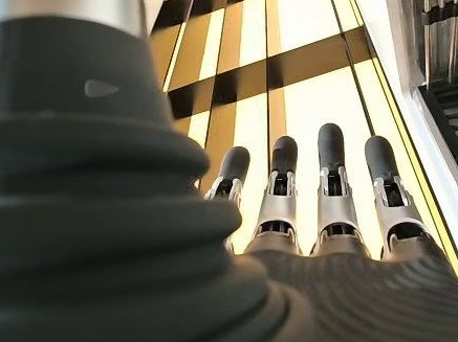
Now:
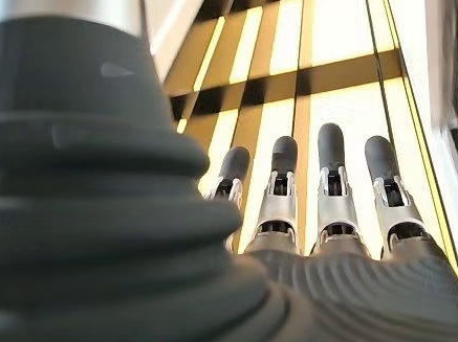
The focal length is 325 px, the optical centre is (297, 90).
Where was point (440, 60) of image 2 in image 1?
[403, 18]
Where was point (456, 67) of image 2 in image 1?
[417, 25]
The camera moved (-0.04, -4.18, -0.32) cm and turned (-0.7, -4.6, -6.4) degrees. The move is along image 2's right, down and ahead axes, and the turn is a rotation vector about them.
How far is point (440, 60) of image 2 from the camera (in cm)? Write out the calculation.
Match in image 1: (403, 18)
Lens distortion: small
Corrected for the turn = (403, 18) rotated by (0.7, 4.6, 6.4) degrees = (441, 26)
Disparity in y = 26 - 60 = -34 px
Pixels from centre = 26 - 90 = -64 px
Depth = (focal length * move down - pixels from centre * move ahead) / disparity = (325 * (-4.18) - (-64) * (-0.32)) / (-34) = (-1358.5 - 20.48) / (-34) = -1378.98 / (-34) = 40.6 cm
